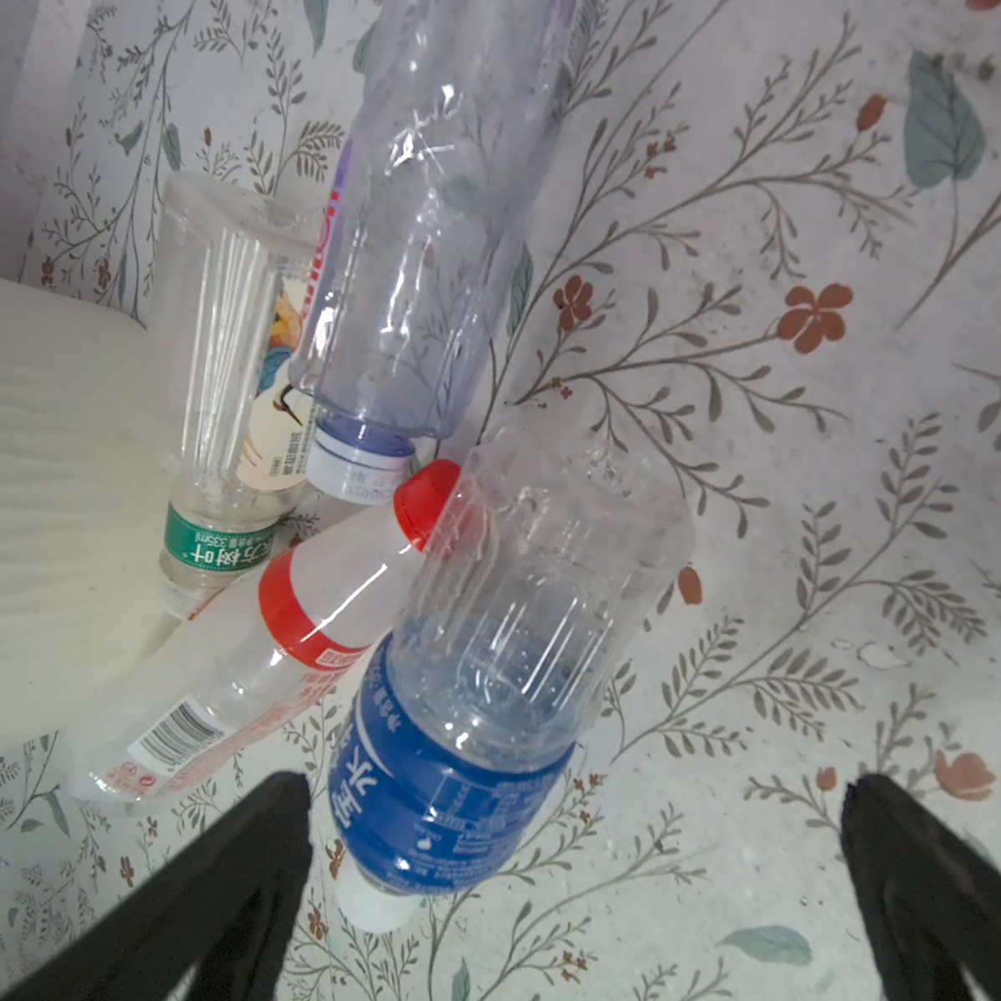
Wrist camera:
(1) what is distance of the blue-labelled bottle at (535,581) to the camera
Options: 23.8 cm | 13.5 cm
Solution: 13.5 cm
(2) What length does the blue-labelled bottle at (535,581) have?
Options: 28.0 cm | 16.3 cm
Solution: 16.3 cm
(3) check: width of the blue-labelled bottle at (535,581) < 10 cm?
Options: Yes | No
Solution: Yes
